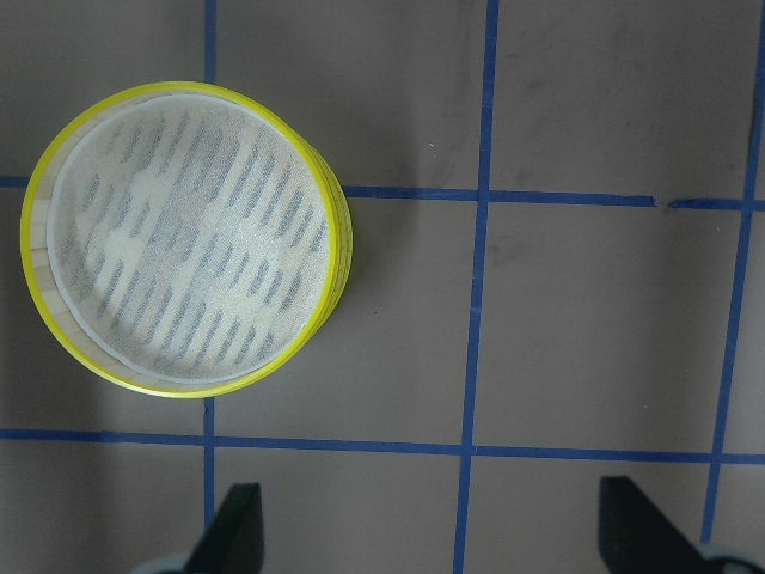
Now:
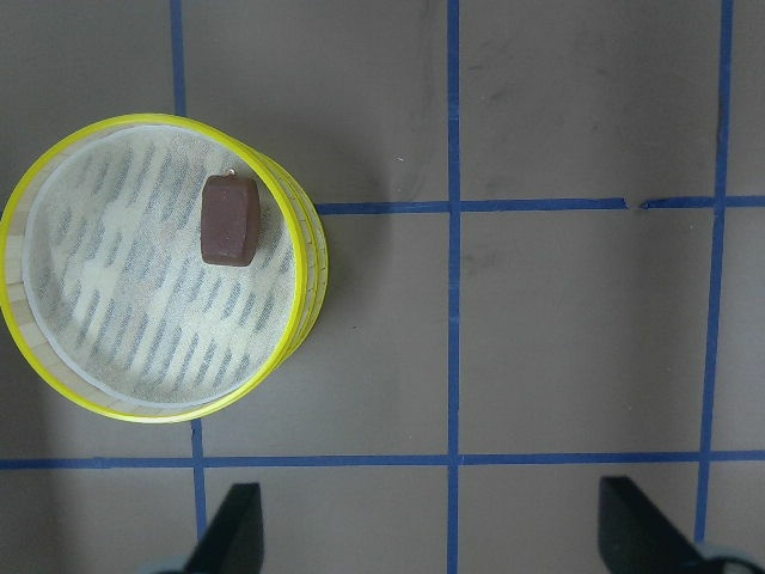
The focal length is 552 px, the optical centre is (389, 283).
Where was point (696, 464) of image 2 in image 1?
[707, 466]
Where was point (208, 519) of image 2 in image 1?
[215, 504]
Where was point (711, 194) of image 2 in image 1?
[740, 197]
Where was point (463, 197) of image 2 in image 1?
[492, 187]
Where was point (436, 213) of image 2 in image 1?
[464, 201]
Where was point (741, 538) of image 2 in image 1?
[747, 541]
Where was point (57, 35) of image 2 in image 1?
out of view
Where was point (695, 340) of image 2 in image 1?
[714, 342]
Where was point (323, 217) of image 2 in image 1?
[350, 199]
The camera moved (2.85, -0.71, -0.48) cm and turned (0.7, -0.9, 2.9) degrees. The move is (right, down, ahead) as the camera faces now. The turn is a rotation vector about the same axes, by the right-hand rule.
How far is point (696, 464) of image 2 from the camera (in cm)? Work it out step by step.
Same point in image 1: (707, 466)
Lens distortion: small
With the camera's turn undone = (707, 466) rotated by (-0.7, 0.9, -2.9) degrees = (729, 458)
Shift in x = 729 - 696 = 33 px
Pixels from centre = 729 - 389 = 340 px
Depth = (focal length * move right - pixels from centre * move ahead) / shift = (552 * 2.85 - 340 * (-0.48)) / 33 = (1573.2 - (-163.2)) / 33 = 1736.4 / 33 = 52.6 cm
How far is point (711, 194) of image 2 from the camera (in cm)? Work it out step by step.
Same point in image 1: (740, 197)
Lens distortion: small
With the camera's turn undone = (740, 197) rotated by (-0.7, 0.9, -2.9) degrees = (747, 185)
Shift in x = 747 - 711 = 36 px
Pixels from centre = 747 - 389 = 358 px
Depth = (focal length * move right - pixels from centre * move ahead) / shift = (552 * 2.85 - 358 * (-0.48)) / 36 = (1573.2 - (-171.84)) / 36 = 1745.04 / 36 = 48.5 cm
